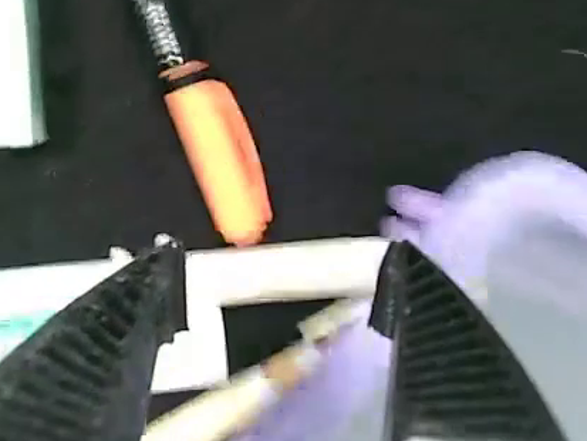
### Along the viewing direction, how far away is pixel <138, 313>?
Around 0.11 m

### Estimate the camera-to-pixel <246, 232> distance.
Around 0.18 m

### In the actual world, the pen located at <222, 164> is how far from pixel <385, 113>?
Around 0.05 m

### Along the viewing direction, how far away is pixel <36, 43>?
Around 0.16 m

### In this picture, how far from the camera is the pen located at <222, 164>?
Around 0.18 m

